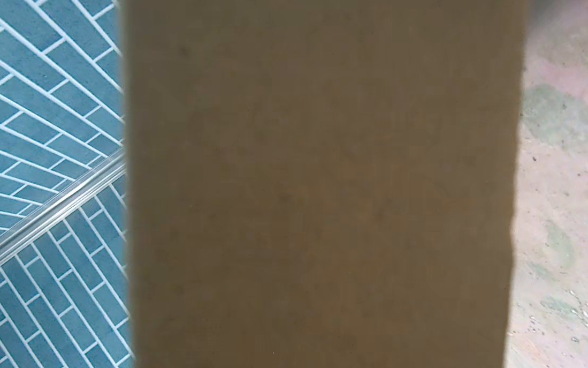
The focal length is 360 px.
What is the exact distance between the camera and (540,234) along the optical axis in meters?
0.21

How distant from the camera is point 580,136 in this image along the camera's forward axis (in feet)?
0.50

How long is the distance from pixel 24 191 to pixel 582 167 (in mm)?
890

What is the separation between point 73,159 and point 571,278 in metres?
0.85

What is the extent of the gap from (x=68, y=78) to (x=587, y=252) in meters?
0.70

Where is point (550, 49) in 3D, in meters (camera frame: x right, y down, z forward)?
(0.105, -0.051, 0.147)

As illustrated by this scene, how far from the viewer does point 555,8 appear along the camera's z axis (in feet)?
0.45

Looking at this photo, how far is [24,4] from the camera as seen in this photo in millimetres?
510

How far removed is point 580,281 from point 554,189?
6.7cm

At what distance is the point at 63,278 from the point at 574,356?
0.93m

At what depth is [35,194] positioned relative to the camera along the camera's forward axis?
795 mm

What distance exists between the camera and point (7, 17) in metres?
0.51

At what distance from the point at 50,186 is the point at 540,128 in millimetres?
881

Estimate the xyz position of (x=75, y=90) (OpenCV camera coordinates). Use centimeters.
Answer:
(-34.9, -13.3, 65.8)

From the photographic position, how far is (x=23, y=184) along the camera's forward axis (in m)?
0.75

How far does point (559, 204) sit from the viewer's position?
0.18 meters

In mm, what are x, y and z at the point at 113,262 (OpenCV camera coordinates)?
(-394, 169, 832)

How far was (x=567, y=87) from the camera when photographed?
0.15 meters

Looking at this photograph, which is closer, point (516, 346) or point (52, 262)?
point (516, 346)
